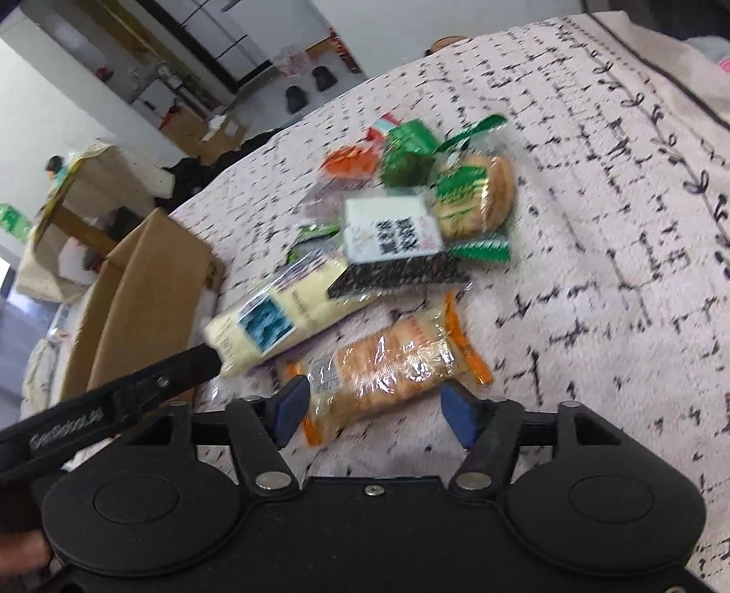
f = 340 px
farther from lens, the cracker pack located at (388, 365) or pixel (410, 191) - pixel (410, 191)
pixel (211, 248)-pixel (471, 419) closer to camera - pixel (471, 419)
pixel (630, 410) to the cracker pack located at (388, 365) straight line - 11.6cm
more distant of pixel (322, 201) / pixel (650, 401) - pixel (322, 201)
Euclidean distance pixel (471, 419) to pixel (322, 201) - 18.7cm
